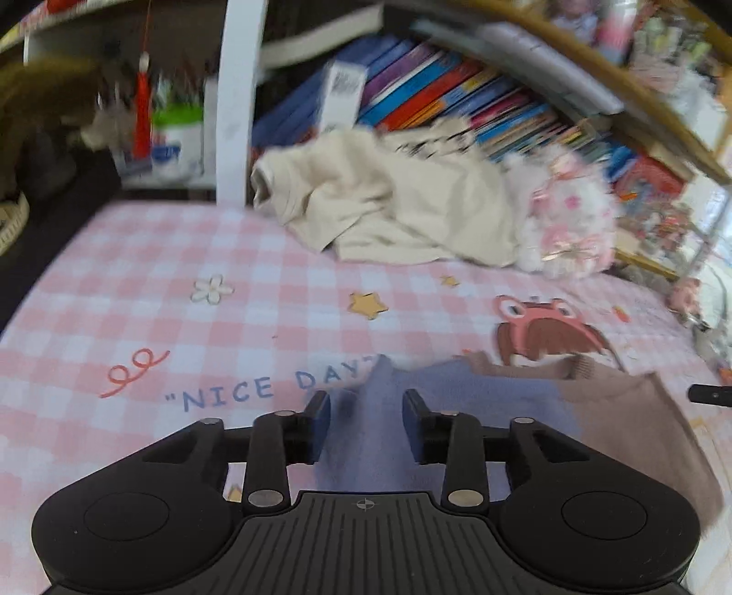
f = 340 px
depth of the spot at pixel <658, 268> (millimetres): 533
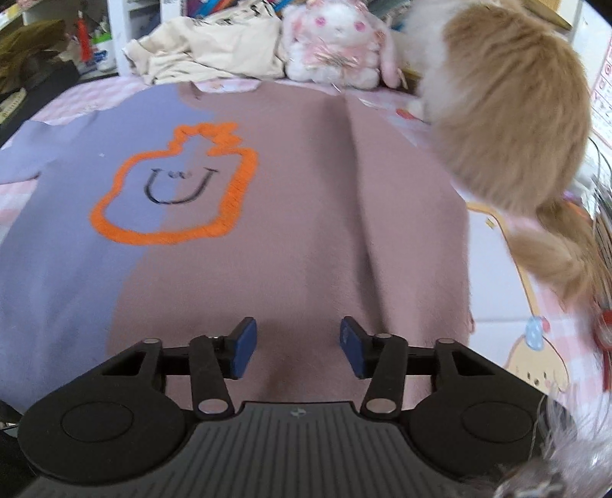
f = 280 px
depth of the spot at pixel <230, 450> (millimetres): 43
